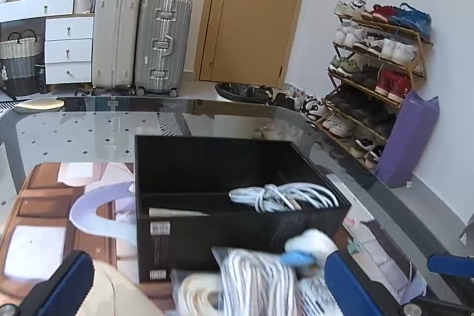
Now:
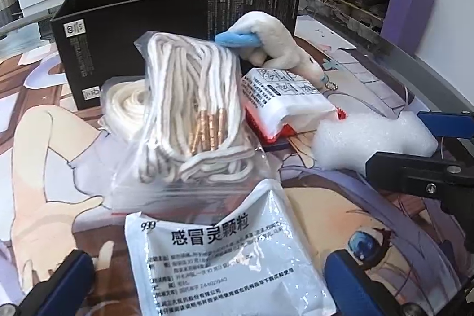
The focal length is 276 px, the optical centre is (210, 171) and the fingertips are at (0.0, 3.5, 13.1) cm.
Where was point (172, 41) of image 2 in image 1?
[249, 260]
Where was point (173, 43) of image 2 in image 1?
[250, 263]
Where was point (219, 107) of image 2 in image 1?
out of view
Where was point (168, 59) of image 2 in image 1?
[250, 285]
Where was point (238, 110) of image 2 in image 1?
out of view
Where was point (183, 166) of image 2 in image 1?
out of view
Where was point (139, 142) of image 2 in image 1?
out of view
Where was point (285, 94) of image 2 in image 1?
[327, 311]
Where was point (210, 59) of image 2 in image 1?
[277, 279]
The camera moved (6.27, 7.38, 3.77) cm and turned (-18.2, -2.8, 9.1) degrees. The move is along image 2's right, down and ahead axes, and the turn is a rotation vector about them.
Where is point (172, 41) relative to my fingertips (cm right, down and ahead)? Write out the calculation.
Match in image 1: (249, 260)
Lens distortion: too large to triangulate
Depth by eye ≈ 14.7 cm
Right of the camera ≈ -2.2 cm
Down from the camera ≈ -7.6 cm
Offset = (right, down, depth) − fingertips = (-2.2, -7.6, 14.7) − (0.0, 3.5, 13.1) = (-2.2, -11.1, 1.6) cm
Would closing now pinch that exact spot? no
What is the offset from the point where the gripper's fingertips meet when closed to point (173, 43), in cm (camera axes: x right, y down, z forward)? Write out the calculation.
Match in image 1: (250, 263)
Lens distortion: too large to triangulate
Depth by eye ≈ 14.6 cm
Right of the camera ≈ -2.1 cm
Down from the camera ≈ -7.4 cm
Offset = (right, down, depth) − fingertips = (-2.1, -7.4, 14.6) − (0.0, 3.5, 13.1) = (-2.1, -10.9, 1.5) cm
Would closing now pinch that exact spot? no
